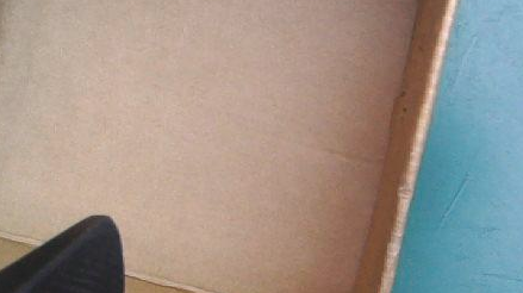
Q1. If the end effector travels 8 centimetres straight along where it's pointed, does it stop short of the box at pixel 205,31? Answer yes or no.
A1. Yes.

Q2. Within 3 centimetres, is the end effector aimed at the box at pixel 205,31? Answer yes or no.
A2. No.

